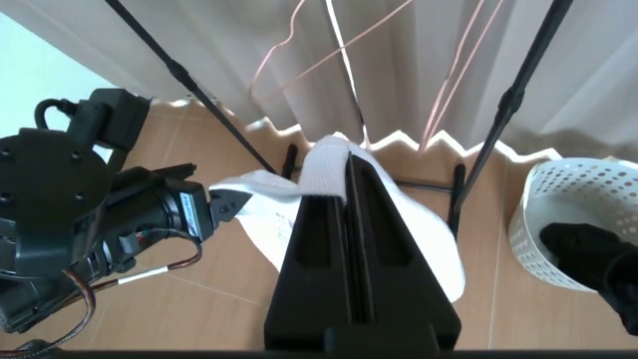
Q: Looking from the camera, how much further away is the spot at pixel (49, 50) than the spot at pixel (507, 318)?
A) 28.2 centimeters B) 16.7 centimeters
A: A)
Q: I'd like to know the distance between the spot at pixel (49, 50) and the spot at pixel (355, 69).
A) 288.5 centimeters B) 66.9 centimeters C) 138.9 centimeters D) 32.2 centimeters
A: C)
Q: ok so the spot at pixel (225, 85) and the spot at pixel (355, 69), which one is further away from the camera in this shot
A) the spot at pixel (355, 69) B) the spot at pixel (225, 85)
A: B)
Q: What's the range from the camera to the spot at pixel (130, 340)?
A) 144.2 centimeters B) 665.9 centimeters C) 309.9 centimeters
A: A)
Q: The spot at pixel (606, 175) — depth?
A) 96.9 centimeters B) 204.9 centimeters
A: A)
Q: Please tell me the depth of the spot at pixel (522, 343) as seen from the camera.
A) 206.0 centimeters B) 109.1 centimeters
A: B)
